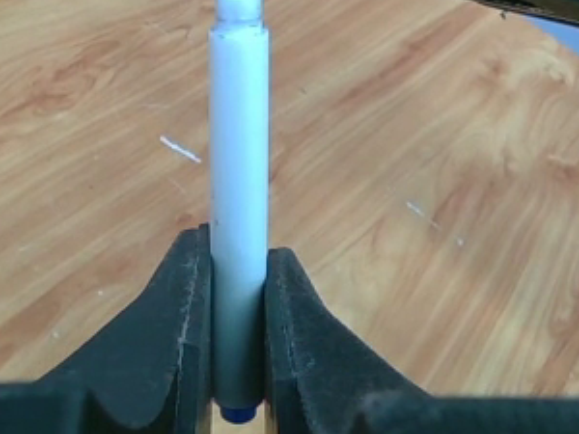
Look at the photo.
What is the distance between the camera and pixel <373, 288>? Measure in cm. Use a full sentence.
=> The camera sees pixel <373, 288> at a depth of 40.2 cm.
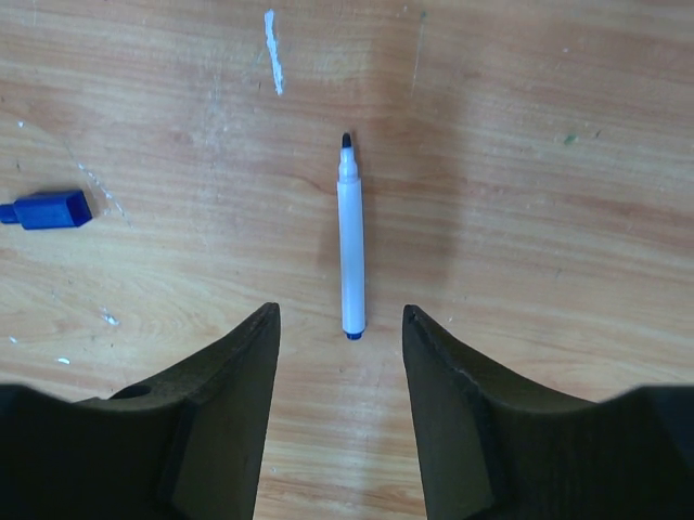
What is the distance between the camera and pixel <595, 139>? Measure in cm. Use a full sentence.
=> The camera sees pixel <595, 139> at a depth of 14.7 cm.
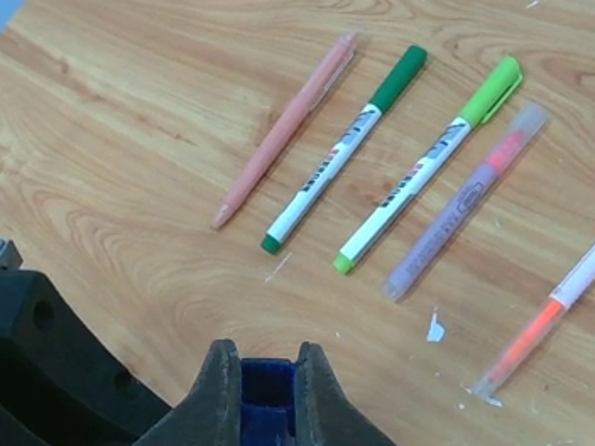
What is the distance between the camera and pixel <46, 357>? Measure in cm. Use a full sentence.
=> The camera sees pixel <46, 357> at a depth of 15.4 cm.
